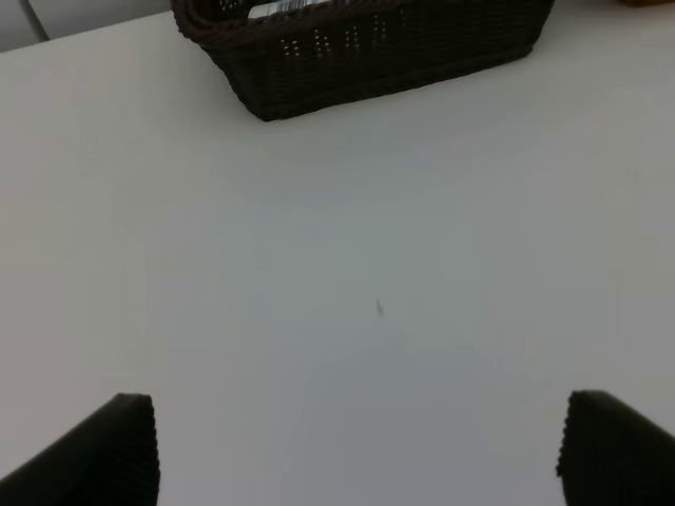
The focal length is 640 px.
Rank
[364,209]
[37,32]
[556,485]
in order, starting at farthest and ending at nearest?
1. [37,32]
2. [364,209]
3. [556,485]

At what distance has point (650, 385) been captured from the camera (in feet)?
1.16

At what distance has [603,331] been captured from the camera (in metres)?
0.37

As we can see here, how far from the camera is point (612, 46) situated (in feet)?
1.69

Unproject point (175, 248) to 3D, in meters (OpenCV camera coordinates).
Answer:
(-0.111, -0.002, 0.440)

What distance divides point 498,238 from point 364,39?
167 millimetres

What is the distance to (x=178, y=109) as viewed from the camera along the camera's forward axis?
523mm

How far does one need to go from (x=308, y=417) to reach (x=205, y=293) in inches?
4.36

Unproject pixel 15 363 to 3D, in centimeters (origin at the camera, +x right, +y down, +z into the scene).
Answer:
(-19.8, 6.9, 39.7)

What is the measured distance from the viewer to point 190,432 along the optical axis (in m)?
0.36

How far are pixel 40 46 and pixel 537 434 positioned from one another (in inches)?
20.99

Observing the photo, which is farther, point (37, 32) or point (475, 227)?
point (37, 32)

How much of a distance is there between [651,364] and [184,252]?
0.969 feet

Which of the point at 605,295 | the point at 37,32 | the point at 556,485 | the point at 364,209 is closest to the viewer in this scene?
the point at 556,485

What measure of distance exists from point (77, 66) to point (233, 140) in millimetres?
181

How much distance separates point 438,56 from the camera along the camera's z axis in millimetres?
486

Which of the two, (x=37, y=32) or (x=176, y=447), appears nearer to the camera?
(x=176, y=447)

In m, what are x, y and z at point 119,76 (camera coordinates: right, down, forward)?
(-0.187, -0.150, 0.555)

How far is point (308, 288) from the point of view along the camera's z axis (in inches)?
16.16

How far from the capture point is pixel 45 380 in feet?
1.27

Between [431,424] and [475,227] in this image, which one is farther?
[475,227]

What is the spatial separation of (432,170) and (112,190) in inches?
9.27

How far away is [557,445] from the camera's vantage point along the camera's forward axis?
1.113ft
